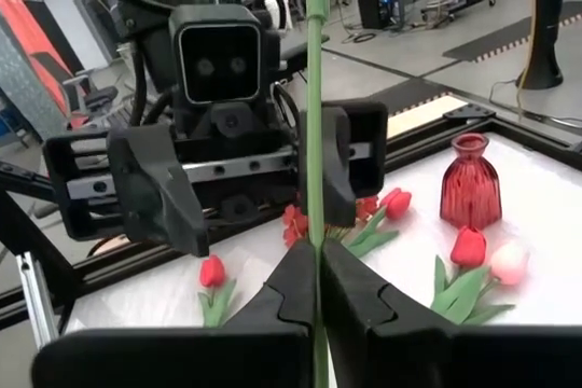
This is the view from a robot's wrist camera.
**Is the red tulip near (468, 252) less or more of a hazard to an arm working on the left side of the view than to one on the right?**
less

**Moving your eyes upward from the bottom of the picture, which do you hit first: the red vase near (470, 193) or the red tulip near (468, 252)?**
the red tulip

